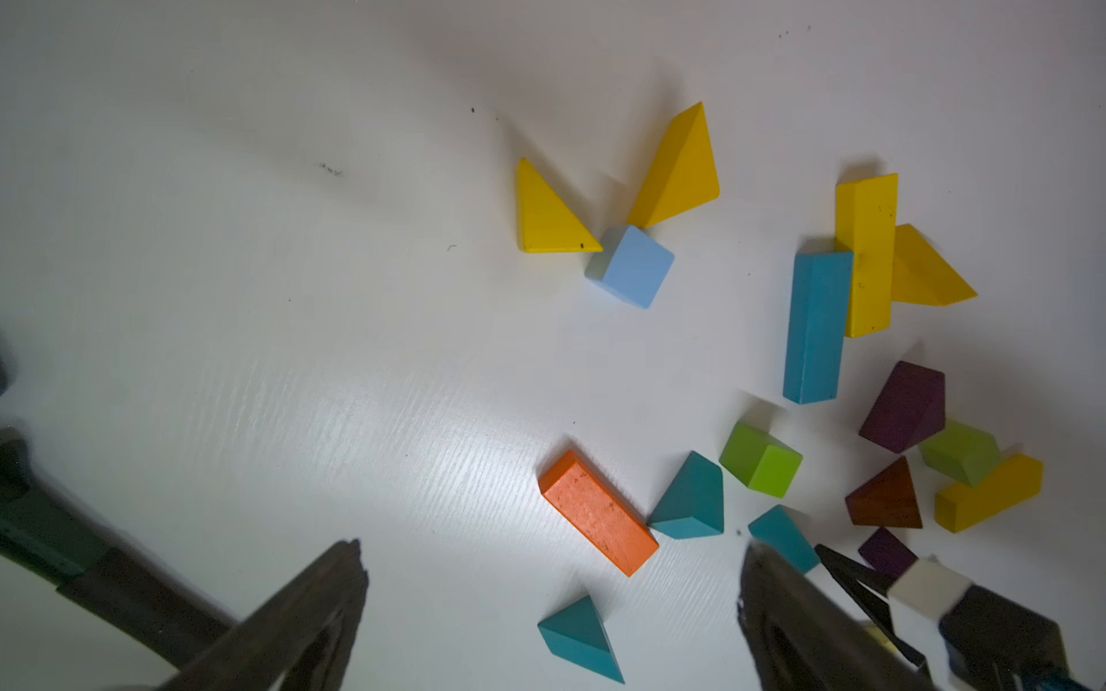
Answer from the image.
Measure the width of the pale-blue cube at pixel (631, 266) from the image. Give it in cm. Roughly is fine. Approximately 3 cm.
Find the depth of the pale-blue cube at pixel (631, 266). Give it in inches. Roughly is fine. Approximately 7 in.
